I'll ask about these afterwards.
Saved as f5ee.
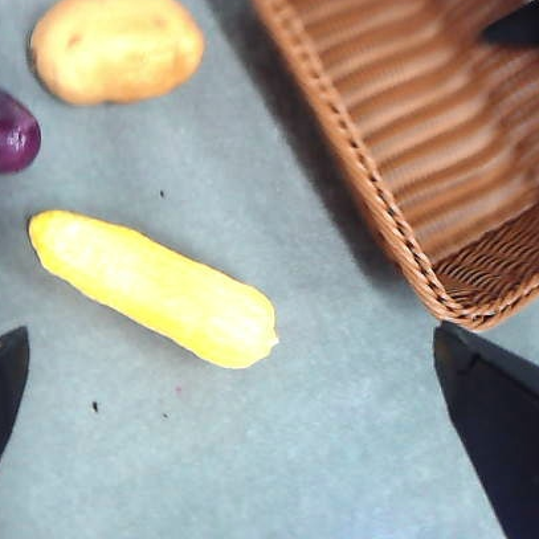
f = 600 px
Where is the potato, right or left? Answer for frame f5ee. Left.
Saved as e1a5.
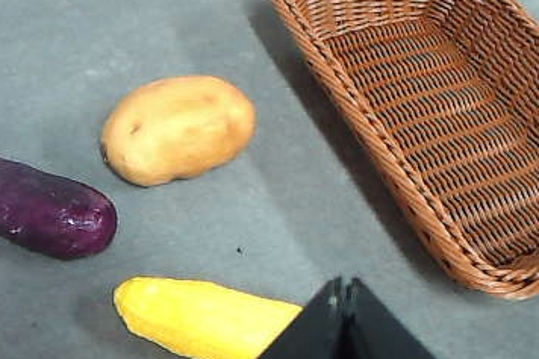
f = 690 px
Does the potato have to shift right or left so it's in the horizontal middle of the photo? Right.
